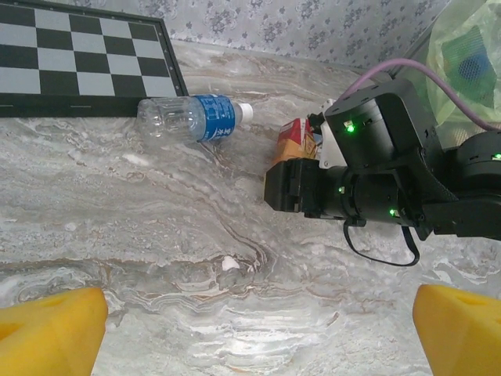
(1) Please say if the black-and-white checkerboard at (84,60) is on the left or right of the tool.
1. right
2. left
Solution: 2
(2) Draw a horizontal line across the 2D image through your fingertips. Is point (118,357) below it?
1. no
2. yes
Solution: 2
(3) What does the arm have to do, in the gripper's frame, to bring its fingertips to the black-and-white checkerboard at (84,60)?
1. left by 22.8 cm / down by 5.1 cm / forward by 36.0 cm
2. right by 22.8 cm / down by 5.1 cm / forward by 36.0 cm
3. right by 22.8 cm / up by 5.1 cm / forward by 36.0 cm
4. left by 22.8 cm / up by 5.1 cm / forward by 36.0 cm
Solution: 4
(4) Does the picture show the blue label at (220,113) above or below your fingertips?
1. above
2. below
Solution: 1
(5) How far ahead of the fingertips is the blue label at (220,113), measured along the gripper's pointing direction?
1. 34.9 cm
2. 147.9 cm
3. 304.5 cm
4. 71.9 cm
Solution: 1
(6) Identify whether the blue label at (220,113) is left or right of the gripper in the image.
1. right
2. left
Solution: 2
